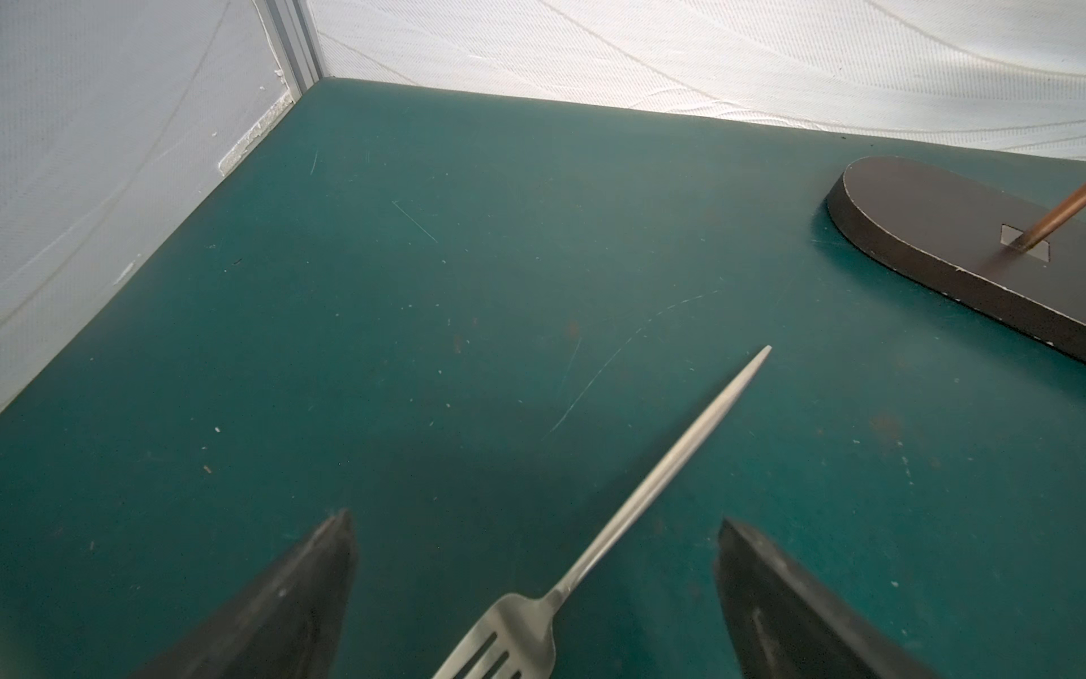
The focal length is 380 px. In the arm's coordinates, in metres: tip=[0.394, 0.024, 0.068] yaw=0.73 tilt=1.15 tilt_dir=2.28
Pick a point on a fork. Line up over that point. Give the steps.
Fork: at (507, 647)
Spot straight below the gripper: (530, 582)
Gap right in the picture: about -0.008 m
Gap up in the picture: about -0.017 m
Picture right, in the arm's axes = (cos(yaw), sin(yaw)) = (cos(0.73), sin(0.73)) = (0.745, 0.667)
Picture up, in the arm's axes = (-sin(yaw), cos(yaw)) = (-0.667, 0.745)
Move = gap right * picture right + gap up * picture up = -0.008 * (0.745, 0.667) + (-0.017) * (-0.667, 0.745) = (0.005, -0.018) m
New position = tip + move = (0.394, 0.024) + (0.005, -0.018) = (0.399, 0.006) m
Length of the move = sqrt(0.005^2 + (-0.018)^2) = 0.019 m
Lined up to begin with (within 0.02 m)? 0.019 < 0.02, so yes
